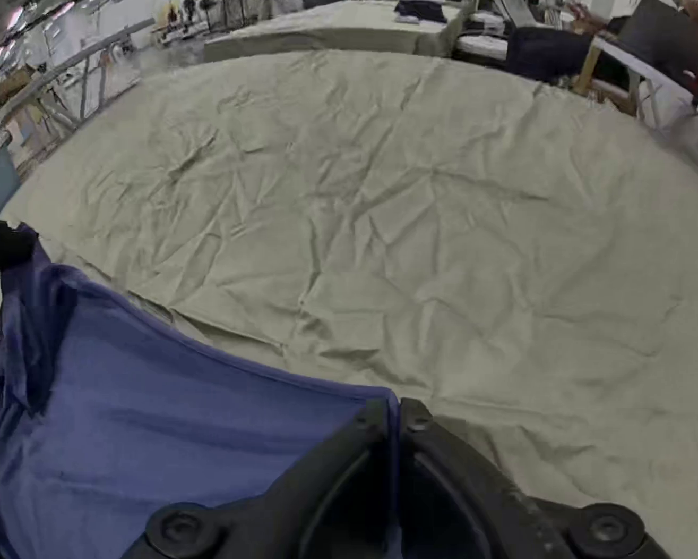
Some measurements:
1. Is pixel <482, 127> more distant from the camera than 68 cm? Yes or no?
No
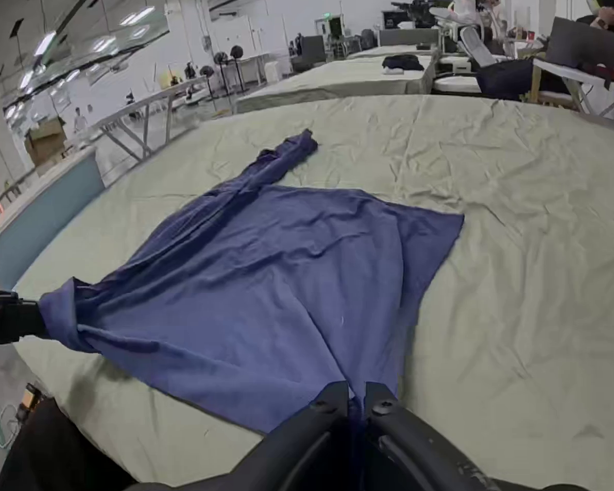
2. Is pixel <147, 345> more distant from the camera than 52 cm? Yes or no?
No
